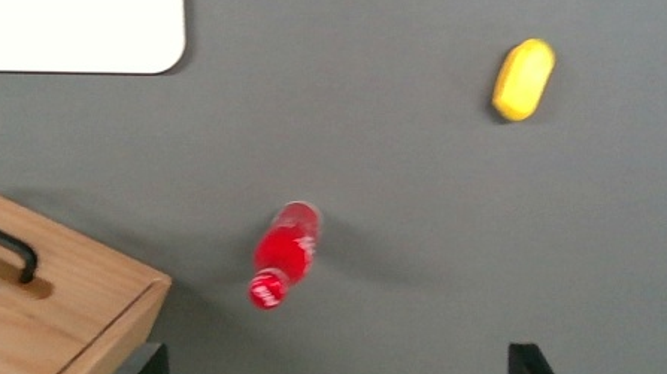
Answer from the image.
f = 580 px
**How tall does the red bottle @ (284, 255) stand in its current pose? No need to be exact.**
It's 19 centimetres tall.

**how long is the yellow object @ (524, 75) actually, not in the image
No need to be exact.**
around 8 centimetres

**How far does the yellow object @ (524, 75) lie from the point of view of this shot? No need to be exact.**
Maybe 56 centimetres.

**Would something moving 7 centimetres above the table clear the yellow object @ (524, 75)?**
yes

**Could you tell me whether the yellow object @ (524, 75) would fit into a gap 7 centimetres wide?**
yes

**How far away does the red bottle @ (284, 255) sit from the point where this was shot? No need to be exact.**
50 centimetres.

